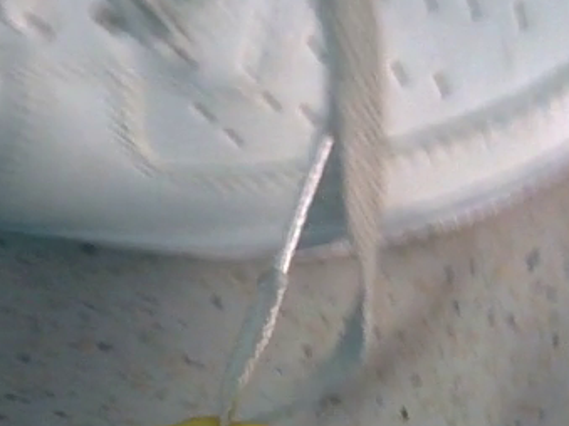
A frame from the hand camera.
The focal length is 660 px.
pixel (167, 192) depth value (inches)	5.1
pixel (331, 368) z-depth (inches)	6.6
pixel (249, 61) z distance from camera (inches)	4.2
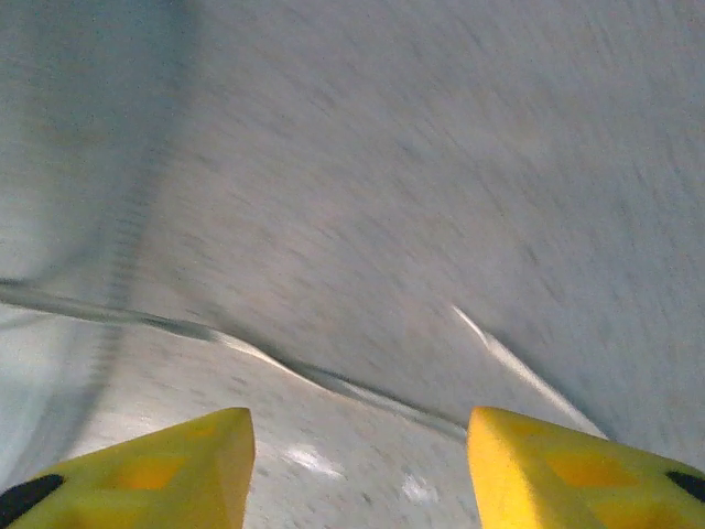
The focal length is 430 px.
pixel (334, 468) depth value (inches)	7.9
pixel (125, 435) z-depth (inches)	8.0
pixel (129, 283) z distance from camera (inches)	7.8
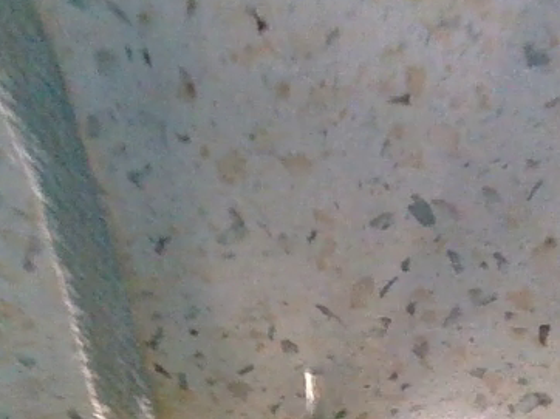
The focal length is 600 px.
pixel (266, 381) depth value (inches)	3.5
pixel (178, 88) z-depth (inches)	3.2
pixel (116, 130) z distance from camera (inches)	3.2
